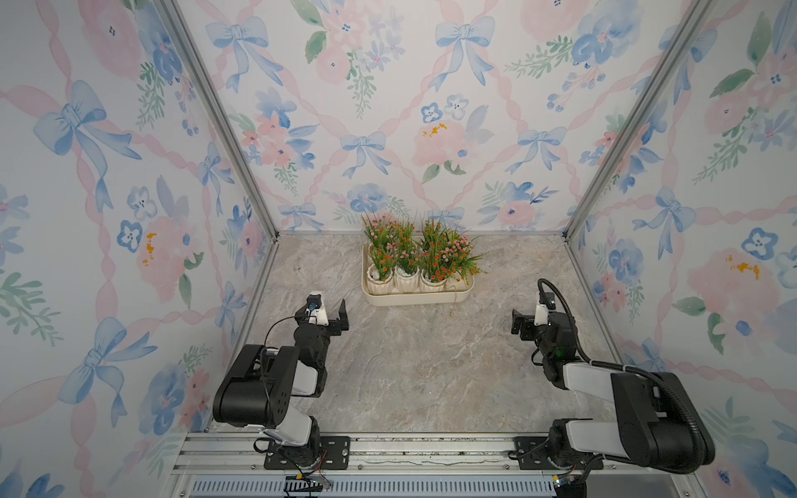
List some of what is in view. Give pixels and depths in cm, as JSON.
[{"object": "pink gypsophila pot", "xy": [407, 269], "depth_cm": 101.7}, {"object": "pink gypsophila in white pot", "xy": [379, 232], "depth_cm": 100.1}, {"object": "aluminium base rail frame", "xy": [485, 463], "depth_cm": 74.9}]
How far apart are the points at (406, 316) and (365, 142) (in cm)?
57.3
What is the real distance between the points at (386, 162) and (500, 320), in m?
0.639
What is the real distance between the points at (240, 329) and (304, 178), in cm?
55.2
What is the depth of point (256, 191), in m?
1.092
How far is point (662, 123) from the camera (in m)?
0.835
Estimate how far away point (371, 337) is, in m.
0.958
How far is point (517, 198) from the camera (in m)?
1.147
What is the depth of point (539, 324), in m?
0.829
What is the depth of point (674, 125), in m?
0.796
